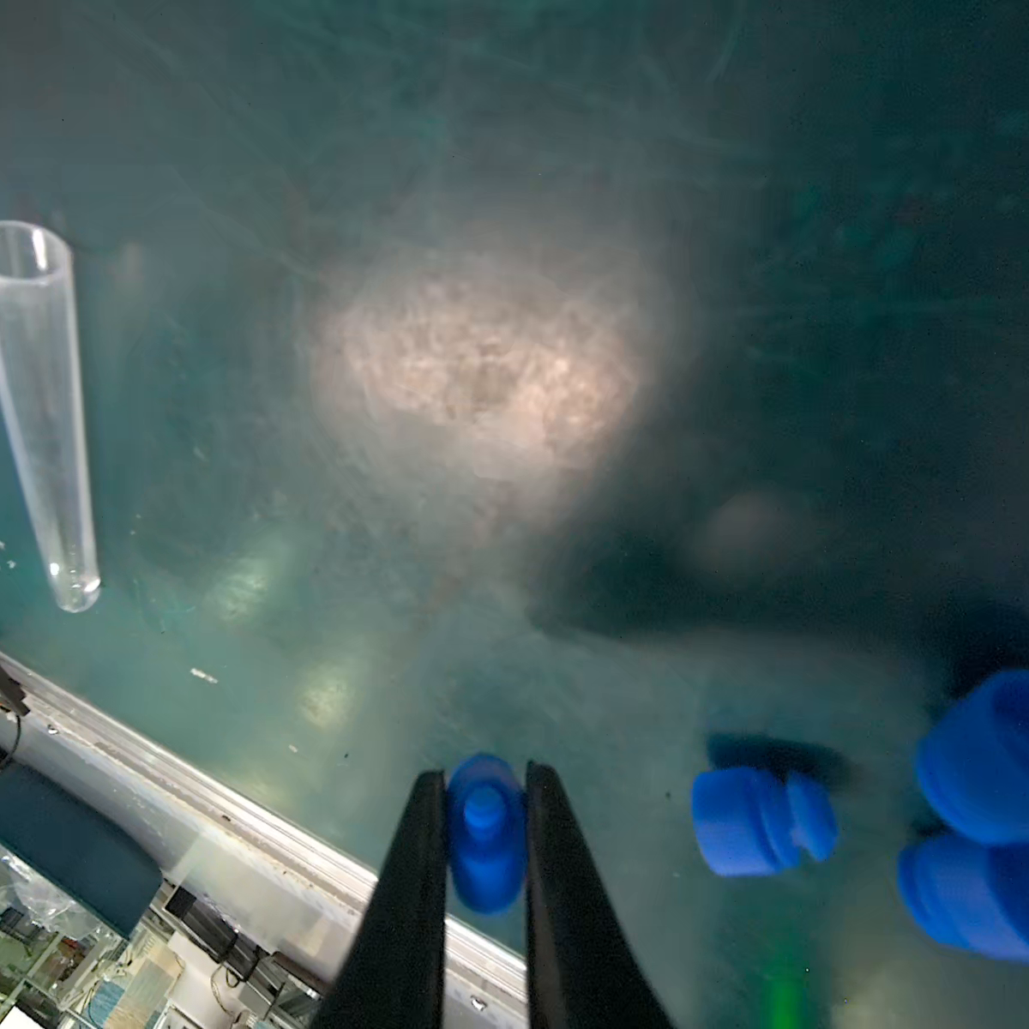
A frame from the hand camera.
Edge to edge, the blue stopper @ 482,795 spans 11 millimeters.
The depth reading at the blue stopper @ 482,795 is 88 millimeters.
